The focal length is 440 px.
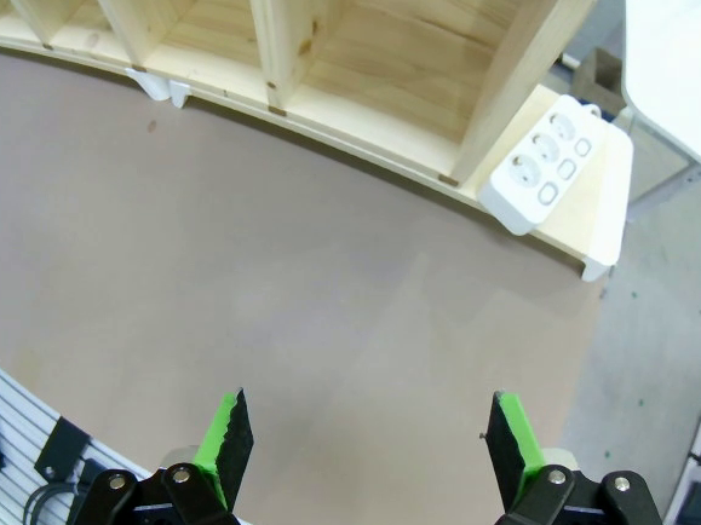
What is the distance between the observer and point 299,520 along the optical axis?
39.5 cm

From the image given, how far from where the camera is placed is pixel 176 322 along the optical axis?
440 millimetres

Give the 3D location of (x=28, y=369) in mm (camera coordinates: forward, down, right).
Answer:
(410, 122, -380)

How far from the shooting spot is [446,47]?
1.522 feet

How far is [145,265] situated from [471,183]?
36.2 cm

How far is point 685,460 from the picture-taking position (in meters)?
1.273

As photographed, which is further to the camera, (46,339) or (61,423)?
(61,423)

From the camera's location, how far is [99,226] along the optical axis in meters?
0.461

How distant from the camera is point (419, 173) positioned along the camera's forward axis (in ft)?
1.464

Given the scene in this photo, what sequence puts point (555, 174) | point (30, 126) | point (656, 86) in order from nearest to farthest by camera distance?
1. point (555, 174)
2. point (30, 126)
3. point (656, 86)

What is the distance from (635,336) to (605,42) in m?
1.192

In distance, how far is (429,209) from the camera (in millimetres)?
492

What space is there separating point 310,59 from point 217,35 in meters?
0.125

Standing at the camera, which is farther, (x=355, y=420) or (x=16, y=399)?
(x=16, y=399)

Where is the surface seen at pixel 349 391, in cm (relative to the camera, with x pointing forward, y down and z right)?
(43.4, 13.1, -0.1)

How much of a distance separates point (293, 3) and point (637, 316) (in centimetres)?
160.8

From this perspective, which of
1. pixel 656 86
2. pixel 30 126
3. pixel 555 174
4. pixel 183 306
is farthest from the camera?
pixel 656 86

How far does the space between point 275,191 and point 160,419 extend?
27.8 centimetres

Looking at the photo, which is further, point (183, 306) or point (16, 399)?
point (16, 399)

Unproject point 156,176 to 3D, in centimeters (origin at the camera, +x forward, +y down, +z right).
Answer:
(48.1, -10.4, -22.9)

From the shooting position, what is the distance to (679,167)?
160.6 centimetres

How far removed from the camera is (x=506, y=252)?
486 mm

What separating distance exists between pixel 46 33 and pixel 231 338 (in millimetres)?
491
